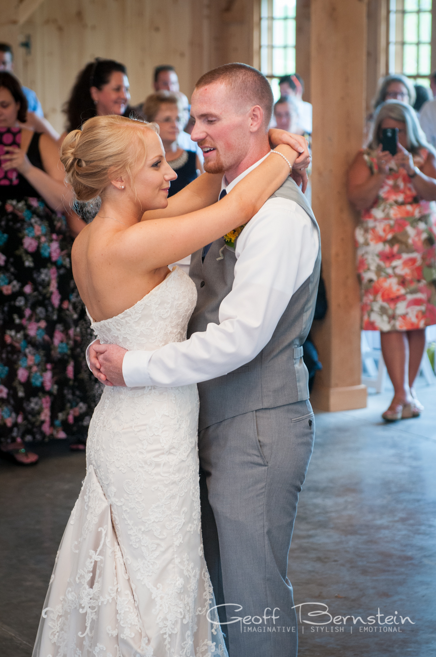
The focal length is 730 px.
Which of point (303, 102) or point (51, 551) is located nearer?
point (51, 551)

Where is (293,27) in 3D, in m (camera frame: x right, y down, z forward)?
(0.98, -3.93, 9.55)

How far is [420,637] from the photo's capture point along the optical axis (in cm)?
222

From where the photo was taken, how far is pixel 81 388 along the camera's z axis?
154 inches

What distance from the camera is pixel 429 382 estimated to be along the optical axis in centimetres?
530

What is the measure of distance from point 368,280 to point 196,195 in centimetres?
261

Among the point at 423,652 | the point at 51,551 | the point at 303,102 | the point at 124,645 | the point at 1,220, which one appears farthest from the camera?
the point at 303,102

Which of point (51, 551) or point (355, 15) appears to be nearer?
point (51, 551)

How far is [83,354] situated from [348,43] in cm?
243

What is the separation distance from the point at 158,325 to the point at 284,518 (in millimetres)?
549

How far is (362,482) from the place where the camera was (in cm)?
345

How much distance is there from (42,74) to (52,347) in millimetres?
5202

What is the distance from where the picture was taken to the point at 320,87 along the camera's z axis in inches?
174

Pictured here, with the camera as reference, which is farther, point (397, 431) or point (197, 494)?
point (397, 431)

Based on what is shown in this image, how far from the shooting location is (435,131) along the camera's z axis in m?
6.40

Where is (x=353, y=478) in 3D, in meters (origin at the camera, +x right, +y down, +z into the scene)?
(0.65, 0.72, 3.50)

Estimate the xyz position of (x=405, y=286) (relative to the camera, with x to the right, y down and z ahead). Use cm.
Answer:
(114, -26, 447)

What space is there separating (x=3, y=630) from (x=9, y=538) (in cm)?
65

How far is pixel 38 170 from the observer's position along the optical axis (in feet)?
11.8

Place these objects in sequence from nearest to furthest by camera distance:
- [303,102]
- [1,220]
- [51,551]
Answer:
1. [51,551]
2. [1,220]
3. [303,102]

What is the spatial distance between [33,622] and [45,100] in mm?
6839

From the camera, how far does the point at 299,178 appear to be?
2.01 metres

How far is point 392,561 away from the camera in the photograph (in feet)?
8.77
